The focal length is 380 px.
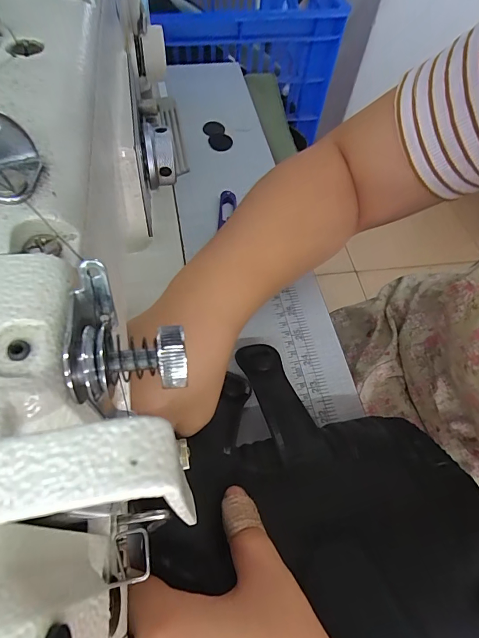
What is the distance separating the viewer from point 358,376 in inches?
19.02

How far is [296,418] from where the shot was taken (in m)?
0.267

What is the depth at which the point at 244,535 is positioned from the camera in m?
0.181

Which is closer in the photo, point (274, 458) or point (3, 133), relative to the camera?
point (3, 133)

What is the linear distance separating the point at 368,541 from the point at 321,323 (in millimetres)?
190

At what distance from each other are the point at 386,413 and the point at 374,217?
278mm

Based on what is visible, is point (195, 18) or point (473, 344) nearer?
point (473, 344)

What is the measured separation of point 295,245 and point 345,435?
0.137 meters

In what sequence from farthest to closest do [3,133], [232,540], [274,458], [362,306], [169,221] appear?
[362,306]
[169,221]
[274,458]
[232,540]
[3,133]

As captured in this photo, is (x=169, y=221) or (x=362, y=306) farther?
(x=362, y=306)

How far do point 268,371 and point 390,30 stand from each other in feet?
4.377

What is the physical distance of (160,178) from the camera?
24.1 centimetres

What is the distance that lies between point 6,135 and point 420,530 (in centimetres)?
24.8

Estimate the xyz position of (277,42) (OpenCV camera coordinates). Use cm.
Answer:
(5.7, -42.2, 59.4)

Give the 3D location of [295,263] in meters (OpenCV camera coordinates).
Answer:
(0.040, -0.040, 0.278)

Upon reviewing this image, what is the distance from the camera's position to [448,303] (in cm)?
31.8

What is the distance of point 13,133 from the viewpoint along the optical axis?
3.49 inches

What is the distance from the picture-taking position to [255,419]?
302 millimetres

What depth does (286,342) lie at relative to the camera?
33.9cm

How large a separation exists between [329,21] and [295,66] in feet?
0.235

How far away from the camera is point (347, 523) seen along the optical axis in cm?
20.9

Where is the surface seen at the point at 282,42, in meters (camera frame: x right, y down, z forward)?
(0.065, -0.423, 0.596)

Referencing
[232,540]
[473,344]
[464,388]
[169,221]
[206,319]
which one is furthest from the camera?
[169,221]
